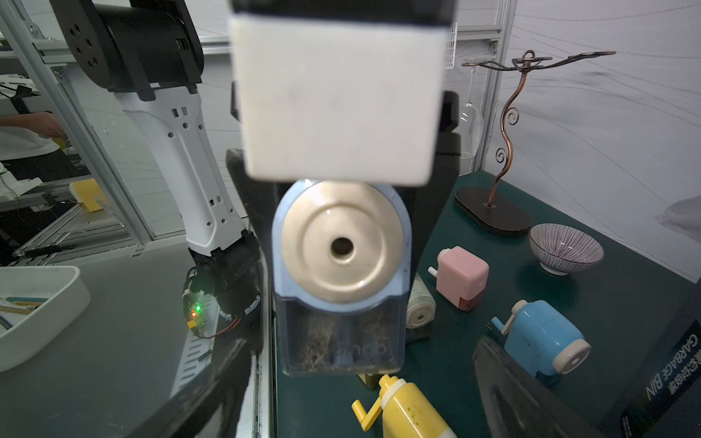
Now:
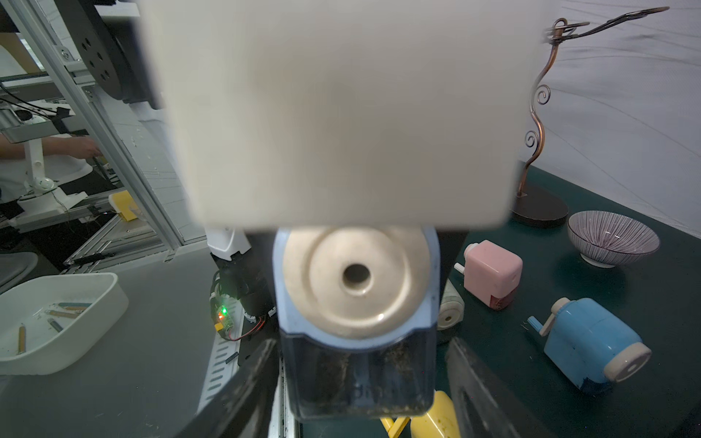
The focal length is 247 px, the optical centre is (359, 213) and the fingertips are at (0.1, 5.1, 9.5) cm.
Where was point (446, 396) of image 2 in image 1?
[415, 387]
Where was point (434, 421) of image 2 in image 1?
[404, 409]
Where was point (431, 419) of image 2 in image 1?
[401, 407]
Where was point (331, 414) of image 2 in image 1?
[316, 371]
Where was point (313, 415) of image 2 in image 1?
[301, 373]
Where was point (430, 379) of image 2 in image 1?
[401, 344]
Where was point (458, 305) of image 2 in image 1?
[430, 305]
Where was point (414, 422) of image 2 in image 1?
[386, 412]
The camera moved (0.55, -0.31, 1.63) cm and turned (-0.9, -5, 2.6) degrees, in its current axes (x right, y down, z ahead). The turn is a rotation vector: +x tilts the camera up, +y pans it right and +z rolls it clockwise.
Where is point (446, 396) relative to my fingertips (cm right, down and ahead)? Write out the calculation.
Match in image 1: (415, 387)
Lens distortion: small
Corrected for the turn = (415, 387) rotated by (0.9, 5, -2.6) degrees = (445, 382)
Parallax in y = 382 - 396 = -14 px
Pixels from centre = 382 - 213 = 169 px
Depth = (focal length * move down - pixels from centre * move ahead) / parallax = (247 * (-0.31) - 169 * 1.63) / (-14) = (-76.57 - 275.47) / (-14) = -352.04 / (-14) = 25.1 cm
Right of the camera ≈ 8.8 cm
Down from the camera ≈ 17.5 cm
From the fingertips = (right, down, depth) - fingertips = (8.8, 17.5, 25.1) - (0.1, 5.1, 9.5) = (8.7, 12.4, 15.6) cm
Between the fingers? no
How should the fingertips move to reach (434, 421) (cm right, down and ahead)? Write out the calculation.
Match in image 1: (404, 409)
Lens distortion: small
Corrected for the turn = (404, 409) rotated by (0.9, 5, -2.6) degrees = (435, 404)
Parallax in y = 404 - 421 = -17 px
Pixels from centre = 404 - 213 = 191 px
Depth = (focal length * move down - pixels from centre * move ahead) / parallax = (247 * (-0.31) - 191 * 1.63) / (-17) = (-76.57 - 311.33) / (-17) = -387.9 / (-17) = 22.8 cm
Right of the camera ≈ 6.9 cm
Down from the camera ≈ 18.0 cm
From the fingertips = (right, down, depth) - fingertips = (6.9, 18.0, 22.8) - (0.1, 5.1, 9.5) = (6.8, 12.9, 13.3) cm
Between the fingers? no
